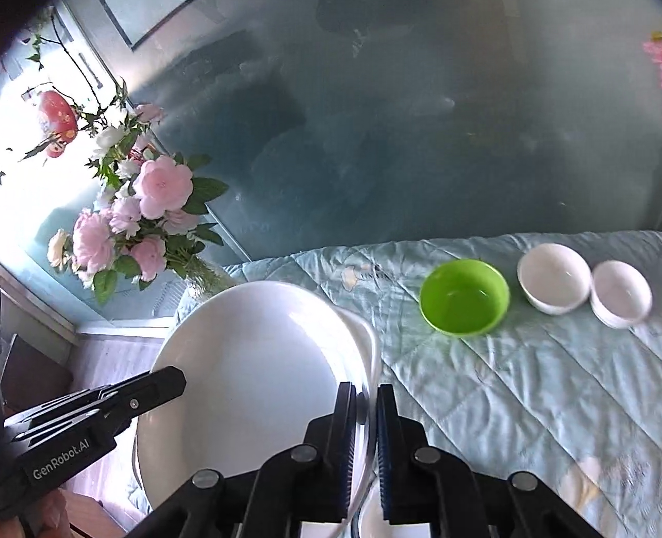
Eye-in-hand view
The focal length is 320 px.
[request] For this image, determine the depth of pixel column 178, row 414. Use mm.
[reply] Pixel column 178, row 414 sits about 155 mm away.
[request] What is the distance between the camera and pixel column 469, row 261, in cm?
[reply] I'd estimate 38.6 cm.
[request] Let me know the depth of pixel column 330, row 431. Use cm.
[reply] It's about 8.0 cm away.
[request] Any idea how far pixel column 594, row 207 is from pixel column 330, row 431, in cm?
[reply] They're about 56.1 cm apart.
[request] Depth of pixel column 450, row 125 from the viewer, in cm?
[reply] The depth is 39.5 cm.
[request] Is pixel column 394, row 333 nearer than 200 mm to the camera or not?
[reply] no
